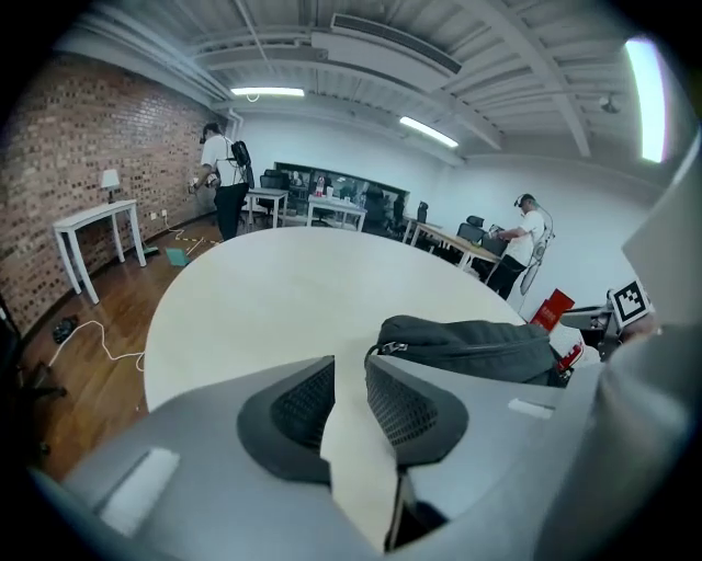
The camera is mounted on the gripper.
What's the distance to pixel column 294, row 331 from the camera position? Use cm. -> 23.4 cm
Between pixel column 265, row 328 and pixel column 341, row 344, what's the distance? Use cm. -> 11.5 cm
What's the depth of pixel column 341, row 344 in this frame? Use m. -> 0.234 m
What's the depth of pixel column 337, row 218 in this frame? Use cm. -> 420.0 cm
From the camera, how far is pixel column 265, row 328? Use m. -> 0.224 m
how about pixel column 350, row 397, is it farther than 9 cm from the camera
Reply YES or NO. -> YES
